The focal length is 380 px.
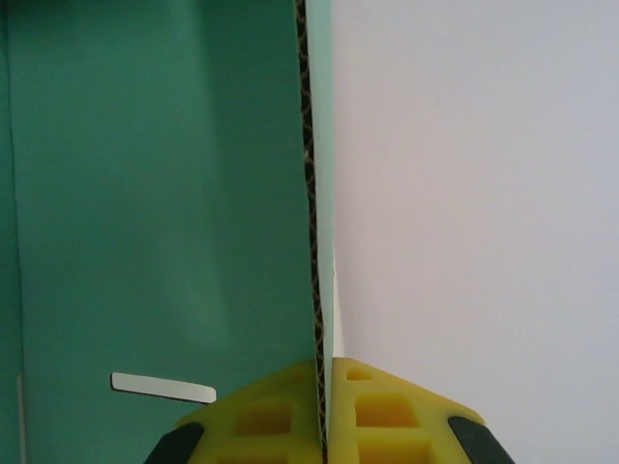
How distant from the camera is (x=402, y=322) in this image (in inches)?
15.10

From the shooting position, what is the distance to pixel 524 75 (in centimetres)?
28.2

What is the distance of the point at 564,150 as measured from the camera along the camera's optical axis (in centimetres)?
28.7

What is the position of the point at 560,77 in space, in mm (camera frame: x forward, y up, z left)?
(274, 113, -183)

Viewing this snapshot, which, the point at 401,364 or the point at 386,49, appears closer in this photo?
the point at 386,49

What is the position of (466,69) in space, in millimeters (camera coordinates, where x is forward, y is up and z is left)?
(295, 128, -122)

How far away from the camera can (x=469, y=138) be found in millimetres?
309

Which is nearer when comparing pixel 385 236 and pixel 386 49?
pixel 386 49

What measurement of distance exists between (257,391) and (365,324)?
0.345 meters

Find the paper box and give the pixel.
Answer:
[146, 193]

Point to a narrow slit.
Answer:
[162,388]

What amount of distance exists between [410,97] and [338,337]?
0.855 ft

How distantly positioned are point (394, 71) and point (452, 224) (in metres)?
0.142

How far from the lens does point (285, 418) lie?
7.2cm

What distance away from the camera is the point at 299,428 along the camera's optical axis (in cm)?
6.3

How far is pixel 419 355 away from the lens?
385 mm

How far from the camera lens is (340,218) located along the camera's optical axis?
38.3cm

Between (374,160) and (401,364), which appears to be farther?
(401,364)

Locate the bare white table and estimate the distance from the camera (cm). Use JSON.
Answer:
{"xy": [484, 193], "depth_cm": 31.8}

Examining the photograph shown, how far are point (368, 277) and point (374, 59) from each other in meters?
0.205
